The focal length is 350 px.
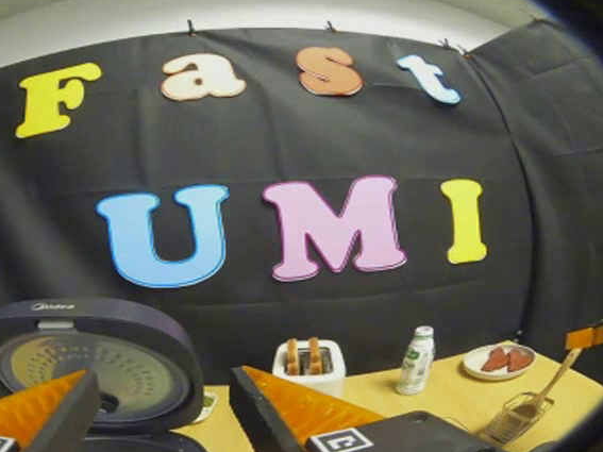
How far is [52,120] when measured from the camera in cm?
74.3

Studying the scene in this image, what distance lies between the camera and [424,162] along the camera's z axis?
878 mm

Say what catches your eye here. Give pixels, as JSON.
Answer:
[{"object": "holder", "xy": [507, 423]}, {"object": "spoon", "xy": [555, 383]}]

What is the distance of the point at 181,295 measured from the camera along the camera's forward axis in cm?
77.3

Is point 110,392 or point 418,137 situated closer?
point 110,392

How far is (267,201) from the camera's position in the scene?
33.34 inches

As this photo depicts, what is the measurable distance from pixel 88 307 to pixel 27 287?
28.08 inches

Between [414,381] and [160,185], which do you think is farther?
[160,185]

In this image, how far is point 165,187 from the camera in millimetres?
798

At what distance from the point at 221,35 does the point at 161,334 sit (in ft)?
3.426

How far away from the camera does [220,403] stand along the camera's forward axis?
677mm

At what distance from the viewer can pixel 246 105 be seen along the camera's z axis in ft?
2.890

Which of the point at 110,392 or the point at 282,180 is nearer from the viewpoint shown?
the point at 110,392

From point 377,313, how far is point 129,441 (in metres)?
0.669

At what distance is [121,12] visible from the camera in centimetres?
89.8

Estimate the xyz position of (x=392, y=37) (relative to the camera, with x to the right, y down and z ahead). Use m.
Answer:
(0.386, -0.682, 0.948)

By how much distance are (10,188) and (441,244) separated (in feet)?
3.929

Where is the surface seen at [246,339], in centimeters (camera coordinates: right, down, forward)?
(-12.2, 31.9, 79.4)
